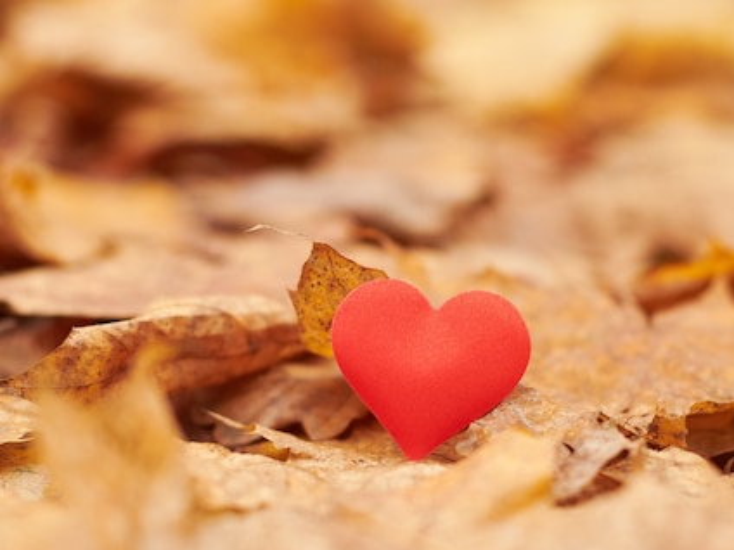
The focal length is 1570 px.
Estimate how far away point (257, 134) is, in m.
0.550
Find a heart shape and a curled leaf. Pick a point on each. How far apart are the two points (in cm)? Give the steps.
Heart shape: at (428, 358), depth ≈ 30.4 cm
Curled leaf: at (326, 293), depth ≈ 32.1 cm
Offset in the image plane ≈ 2.6 cm
Depth offset = 32.1 - 30.4 = 1.7 cm
Distance = √(offset in the image plane² + depth offset²) = √(2.6² + 1.7²) = 3.1 cm
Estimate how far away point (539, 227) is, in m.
0.505
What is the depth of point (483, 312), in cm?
30.5
